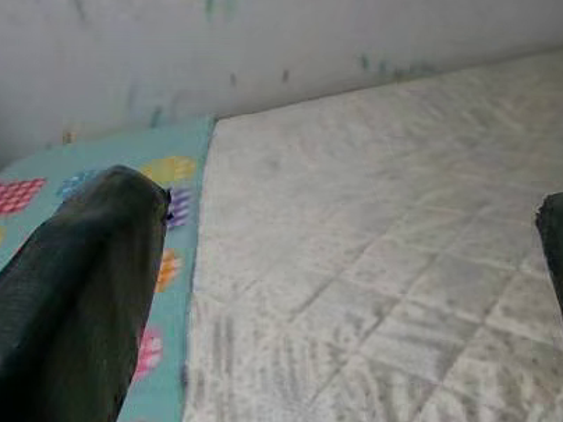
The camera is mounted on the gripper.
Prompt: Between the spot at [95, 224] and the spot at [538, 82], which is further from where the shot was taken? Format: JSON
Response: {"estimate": "spot at [538, 82]"}

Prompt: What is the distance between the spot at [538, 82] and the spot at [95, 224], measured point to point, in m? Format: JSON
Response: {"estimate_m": 1.196}

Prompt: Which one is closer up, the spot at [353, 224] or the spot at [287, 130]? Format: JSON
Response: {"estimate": "spot at [353, 224]"}

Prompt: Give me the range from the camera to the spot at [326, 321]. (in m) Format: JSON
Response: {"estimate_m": 0.655}

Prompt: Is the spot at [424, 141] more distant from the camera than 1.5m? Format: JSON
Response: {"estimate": false}

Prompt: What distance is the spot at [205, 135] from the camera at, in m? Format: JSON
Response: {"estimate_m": 1.192}

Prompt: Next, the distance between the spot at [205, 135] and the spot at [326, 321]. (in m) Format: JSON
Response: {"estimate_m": 0.643}

